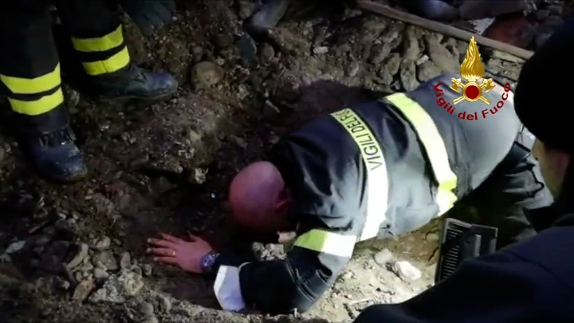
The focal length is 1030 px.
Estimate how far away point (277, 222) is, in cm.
280.5
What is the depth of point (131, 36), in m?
3.375
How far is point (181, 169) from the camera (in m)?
3.066
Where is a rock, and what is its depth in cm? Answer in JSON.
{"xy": [119, 288], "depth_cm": 274.9}
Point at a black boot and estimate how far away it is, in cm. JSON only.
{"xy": [132, 85], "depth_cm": 323.0}
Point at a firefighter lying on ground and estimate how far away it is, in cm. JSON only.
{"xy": [367, 190], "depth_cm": 268.0}
